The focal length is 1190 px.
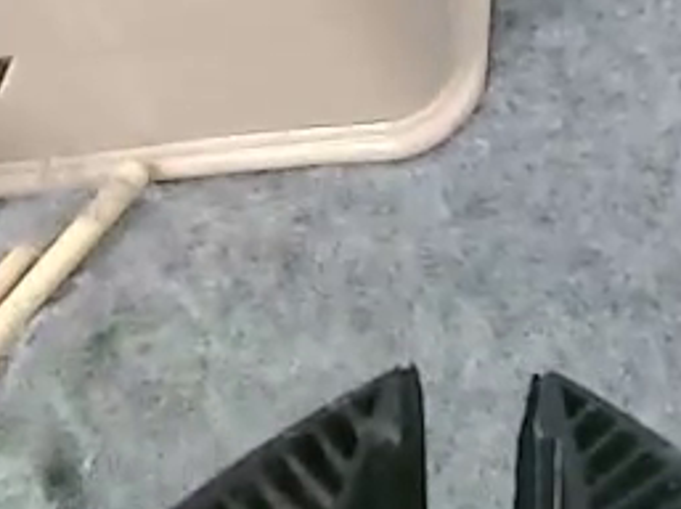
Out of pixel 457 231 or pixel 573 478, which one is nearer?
pixel 573 478

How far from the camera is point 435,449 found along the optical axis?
19.9cm

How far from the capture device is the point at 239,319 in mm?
225

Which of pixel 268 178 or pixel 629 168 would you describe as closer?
pixel 629 168

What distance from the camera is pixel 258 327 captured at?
0.222 metres

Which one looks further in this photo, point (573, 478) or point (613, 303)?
point (613, 303)

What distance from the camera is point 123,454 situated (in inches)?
8.59

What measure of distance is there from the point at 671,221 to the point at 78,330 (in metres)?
0.113

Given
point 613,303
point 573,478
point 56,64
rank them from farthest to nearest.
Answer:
point 56,64
point 613,303
point 573,478

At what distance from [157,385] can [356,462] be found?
0.372 feet

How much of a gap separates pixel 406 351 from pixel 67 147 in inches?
3.41

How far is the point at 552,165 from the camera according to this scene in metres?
0.220

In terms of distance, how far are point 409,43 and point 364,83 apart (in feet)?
0.037

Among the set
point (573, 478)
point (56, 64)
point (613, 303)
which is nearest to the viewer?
point (573, 478)

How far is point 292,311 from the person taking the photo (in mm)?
222

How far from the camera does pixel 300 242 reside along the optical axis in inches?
9.02

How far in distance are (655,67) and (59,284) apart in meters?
0.123

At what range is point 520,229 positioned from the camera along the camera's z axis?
215mm

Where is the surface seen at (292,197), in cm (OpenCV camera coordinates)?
(-0.9, -1.1, 23.6)

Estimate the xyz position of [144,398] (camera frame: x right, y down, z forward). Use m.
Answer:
(-0.034, 0.026, 0.222)

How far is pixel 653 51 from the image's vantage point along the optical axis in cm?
22.5

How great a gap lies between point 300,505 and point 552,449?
25 millimetres

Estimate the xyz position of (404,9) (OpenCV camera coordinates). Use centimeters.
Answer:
(1.1, -4.4, 21.5)
